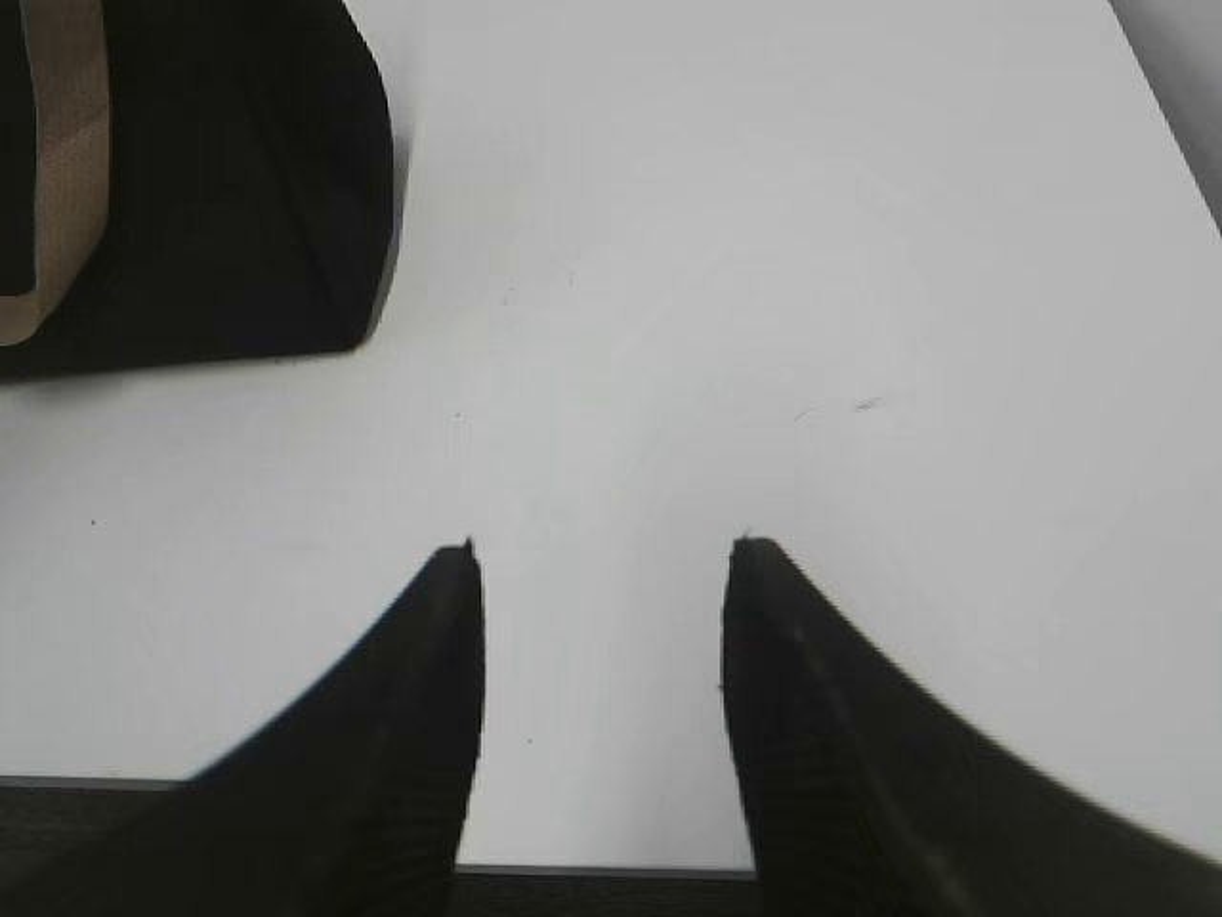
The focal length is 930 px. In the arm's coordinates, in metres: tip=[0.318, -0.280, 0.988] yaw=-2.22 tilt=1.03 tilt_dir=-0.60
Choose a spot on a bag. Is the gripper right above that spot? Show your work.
Bag: at (243, 247)
Going straight down, the gripper lands at: (642, 878)
Gap right in the image ≈ -0.142 m
Gap up in the image ≈ 0.210 m
Image right, in the arm's axes = (cos(yaw), sin(yaw)) = (cos(-2.22), sin(-2.22)) = (-0.605, -0.797)
Image up, in the arm's axes = (-sin(yaw), cos(yaw)) = (0.797, -0.605)
Move = gap right * image right + gap up * image up = -0.142 * (-0.605, -0.797) + 0.210 * (0.797, -0.605) = (0.253, -0.014) m
New position = tip + move = (0.318, -0.280) + (0.253, -0.014) = (0.571, -0.294) m
Length of the move = sqrt(0.253^2 + (-0.014)^2) = 0.253 m
Lined up (within 0.02 m)? 0.253 >= 0.02, so no
